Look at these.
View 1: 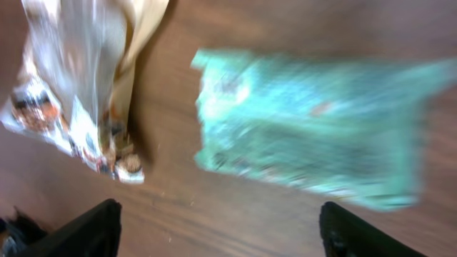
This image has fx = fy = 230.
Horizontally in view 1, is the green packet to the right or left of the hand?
right

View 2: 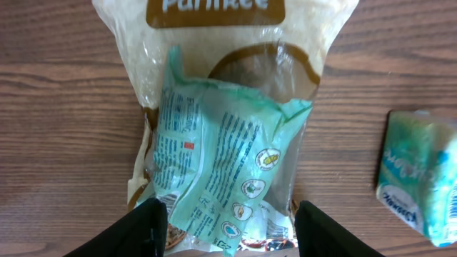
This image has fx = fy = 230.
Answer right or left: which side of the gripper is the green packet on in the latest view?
right

